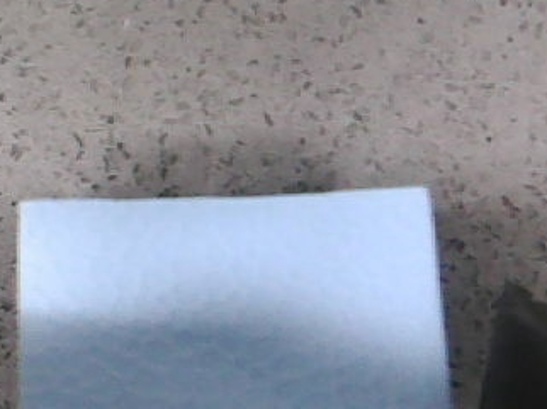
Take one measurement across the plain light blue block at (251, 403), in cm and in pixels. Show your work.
True size ≈ 5.8 cm
Edge pixels: (23, 408), (449, 400)
Size in pixels = √((449 - 23)² + (408 - 400)²) = 426 px
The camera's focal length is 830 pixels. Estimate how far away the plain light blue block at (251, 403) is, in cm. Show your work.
Depth = focal length · true size / size in pixels = 830 · 5.8 / 426 = 11.3 cm
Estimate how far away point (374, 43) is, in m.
0.19
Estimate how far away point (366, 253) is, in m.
0.12
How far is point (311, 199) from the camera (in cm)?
11.9
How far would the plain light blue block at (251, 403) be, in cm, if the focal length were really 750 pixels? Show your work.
Depth = focal length · true size / size in pixels = 750 · 5.8 / 426 = 10.2 cm
